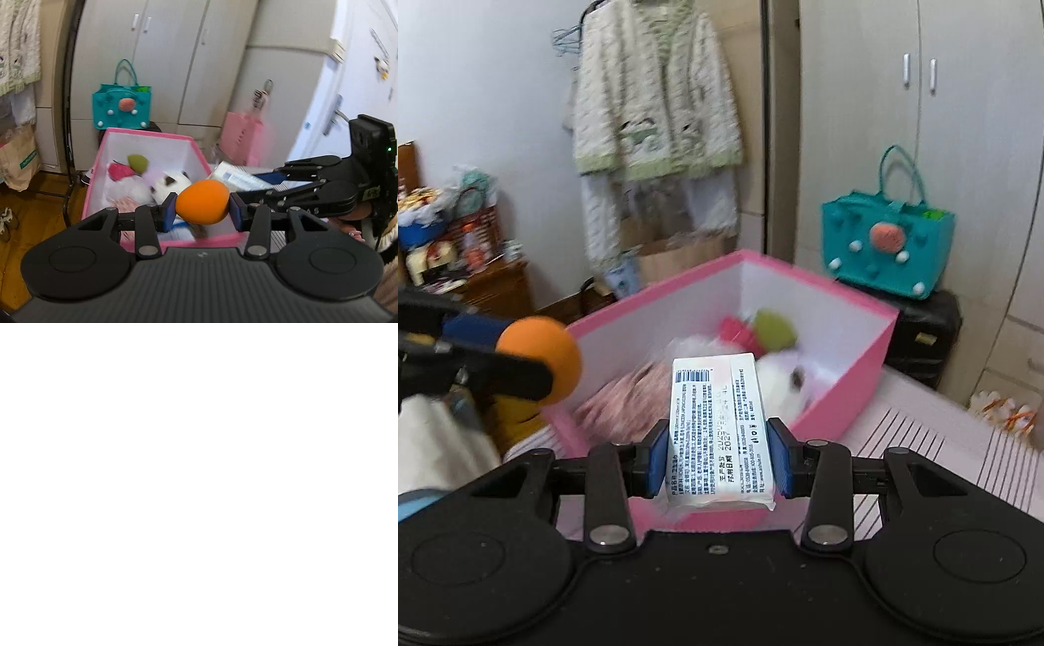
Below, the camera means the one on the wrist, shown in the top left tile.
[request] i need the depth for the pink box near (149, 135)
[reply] About 41.5 cm
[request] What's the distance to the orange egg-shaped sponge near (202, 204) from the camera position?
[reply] About 13.3 cm
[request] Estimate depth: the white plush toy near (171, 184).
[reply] About 32.0 cm
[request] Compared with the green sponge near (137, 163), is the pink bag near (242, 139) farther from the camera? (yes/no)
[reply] Yes
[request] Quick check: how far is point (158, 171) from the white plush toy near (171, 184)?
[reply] About 11.4 cm
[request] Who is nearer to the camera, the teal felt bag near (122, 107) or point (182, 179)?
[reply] Point (182, 179)
